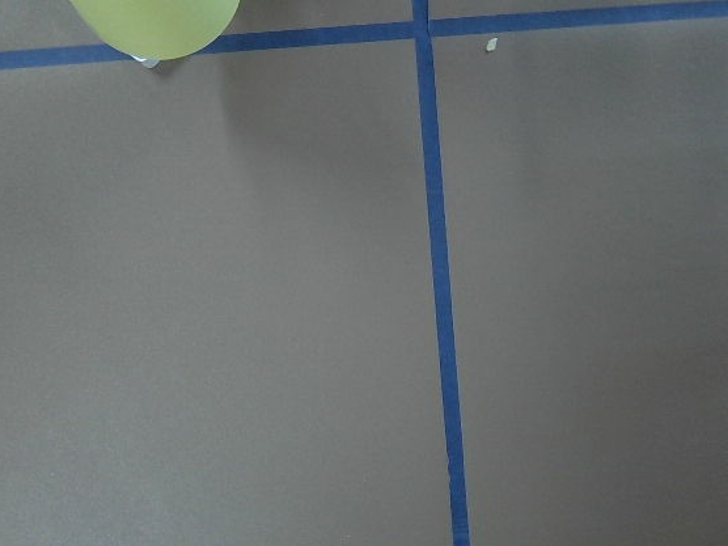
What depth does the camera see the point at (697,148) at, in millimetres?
360 millimetres
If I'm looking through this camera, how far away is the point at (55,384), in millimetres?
355 millimetres
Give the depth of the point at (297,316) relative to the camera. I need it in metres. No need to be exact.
0.36 metres
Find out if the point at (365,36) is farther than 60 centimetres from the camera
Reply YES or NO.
NO
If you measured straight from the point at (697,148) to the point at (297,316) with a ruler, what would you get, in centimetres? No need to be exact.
26 centimetres
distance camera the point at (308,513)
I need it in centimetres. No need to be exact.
37 centimetres
